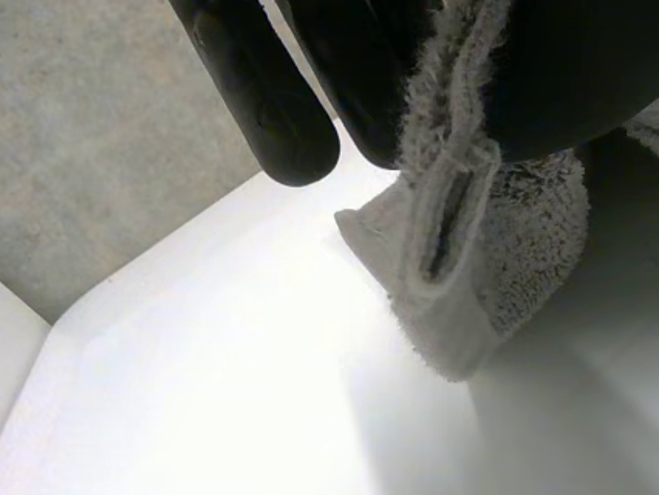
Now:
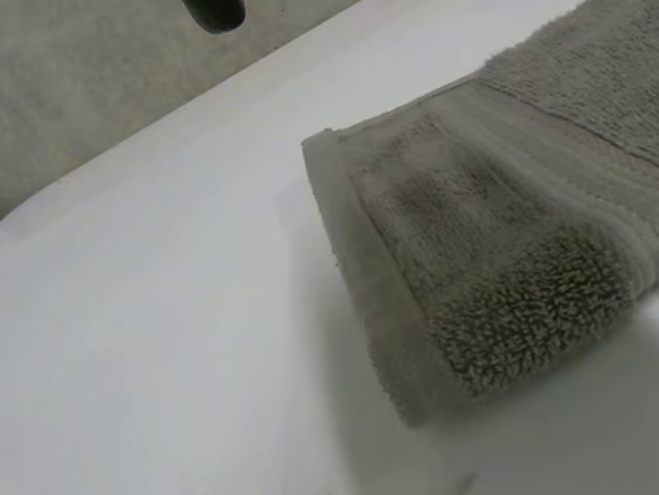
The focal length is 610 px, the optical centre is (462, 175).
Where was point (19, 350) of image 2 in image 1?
[102, 457]
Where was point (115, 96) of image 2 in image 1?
[159, 194]
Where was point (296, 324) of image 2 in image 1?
[380, 423]
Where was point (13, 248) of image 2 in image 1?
[74, 350]
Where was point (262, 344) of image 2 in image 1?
[349, 444]
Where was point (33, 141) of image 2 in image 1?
[84, 243]
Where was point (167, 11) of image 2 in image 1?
[206, 111]
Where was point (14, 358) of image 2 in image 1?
[99, 466]
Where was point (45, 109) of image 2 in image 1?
[95, 211]
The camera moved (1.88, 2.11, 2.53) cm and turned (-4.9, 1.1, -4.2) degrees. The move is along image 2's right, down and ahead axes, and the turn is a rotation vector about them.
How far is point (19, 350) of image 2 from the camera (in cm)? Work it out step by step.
Same point in image 1: (102, 457)
Lens distortion: small
Without the rotation = (102, 457) rotated by (4.9, -1.1, 4.2) degrees = (81, 372)
Disparity in x = 81 - 19 = 62 px
Pixels from centre = 81 - 462 = -381 px
Depth = (focal length * move right - pixels from centre * move ahead) / disparity = (610 * 1.88 - (-381) * 2.53) / 62 = (1146.8 - (-963.93)) / 62 = 2110.73 / 62 = 34.0 cm
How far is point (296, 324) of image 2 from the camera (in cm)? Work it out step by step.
Same point in image 1: (380, 423)
Lens distortion: small
Without the rotation = (380, 423) rotated by (4.9, -1.1, 4.2) degrees = (355, 358)
Disparity in x = 355 - 296 = 59 px
Pixels from centre = 355 - 462 = -107 px
Depth = (focal length * move right - pixels from centre * move ahead) / disparity = (610 * 1.88 - (-107) * 2.53) / 59 = (1146.8 - (-270.71)) / 59 = 1417.51 / 59 = 24.0 cm
